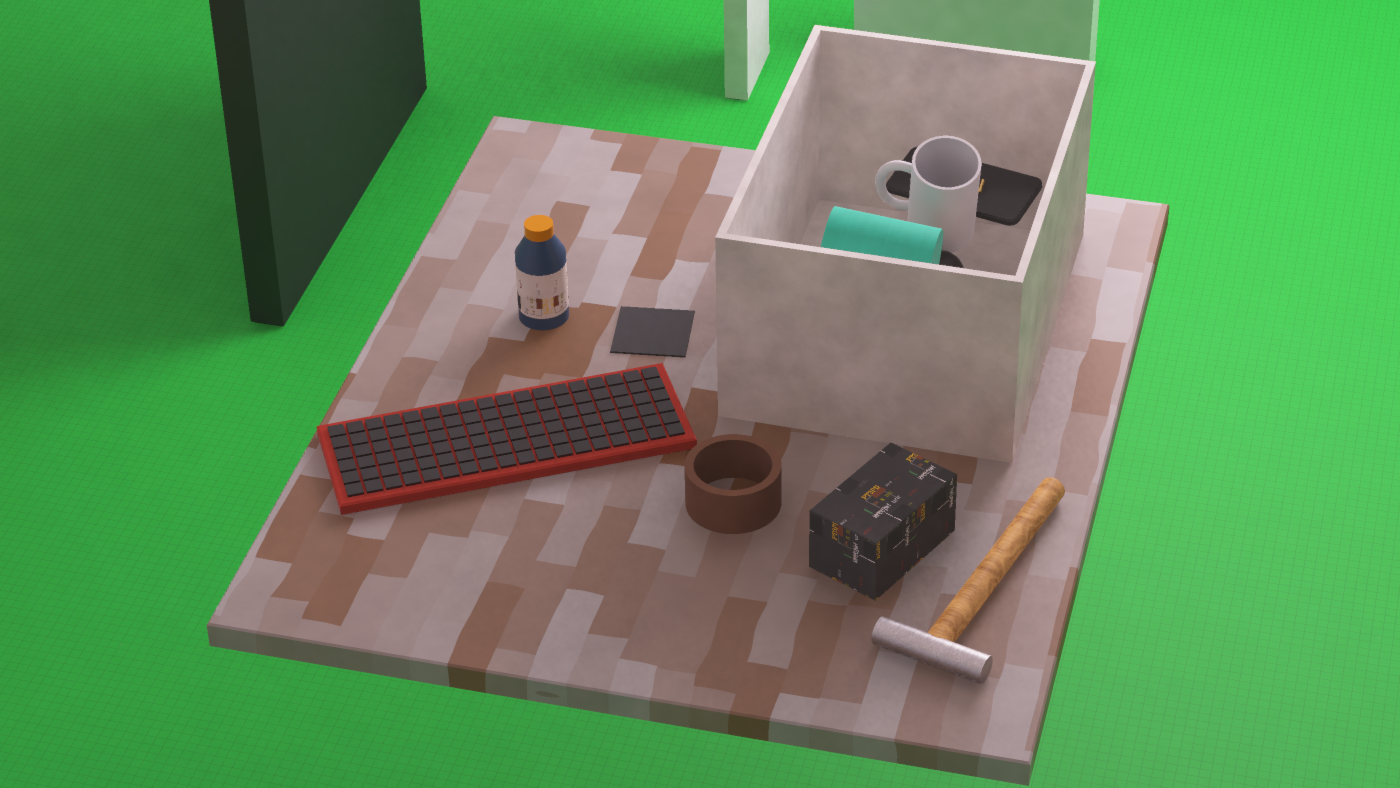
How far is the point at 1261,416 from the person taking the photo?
4187mm

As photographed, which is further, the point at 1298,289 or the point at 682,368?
the point at 1298,289

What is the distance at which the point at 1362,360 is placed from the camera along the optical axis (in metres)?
4.279

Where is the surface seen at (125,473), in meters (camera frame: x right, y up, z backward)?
(-0.753, -0.104, -4.131)

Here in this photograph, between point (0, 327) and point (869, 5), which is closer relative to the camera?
point (0, 327)

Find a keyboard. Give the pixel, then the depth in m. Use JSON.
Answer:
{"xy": [504, 438], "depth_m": 3.118}

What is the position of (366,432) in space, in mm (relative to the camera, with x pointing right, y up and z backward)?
(-332, -38, -3134)

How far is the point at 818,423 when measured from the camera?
3.139 meters

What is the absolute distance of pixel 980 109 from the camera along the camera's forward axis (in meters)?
3.332

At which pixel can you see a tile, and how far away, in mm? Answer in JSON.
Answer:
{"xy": [652, 331], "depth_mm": 3277}

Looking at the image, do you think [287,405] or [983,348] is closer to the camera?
[983,348]

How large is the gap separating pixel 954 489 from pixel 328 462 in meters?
0.617

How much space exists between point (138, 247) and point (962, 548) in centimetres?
189.4

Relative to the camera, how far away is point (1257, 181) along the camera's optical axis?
4.619 m

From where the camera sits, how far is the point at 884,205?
11.289 feet

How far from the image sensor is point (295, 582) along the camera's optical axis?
117.32 inches

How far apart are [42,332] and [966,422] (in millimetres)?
1748

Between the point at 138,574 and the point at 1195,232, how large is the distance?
1.588 m

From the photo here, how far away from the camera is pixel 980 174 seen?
10.823 feet
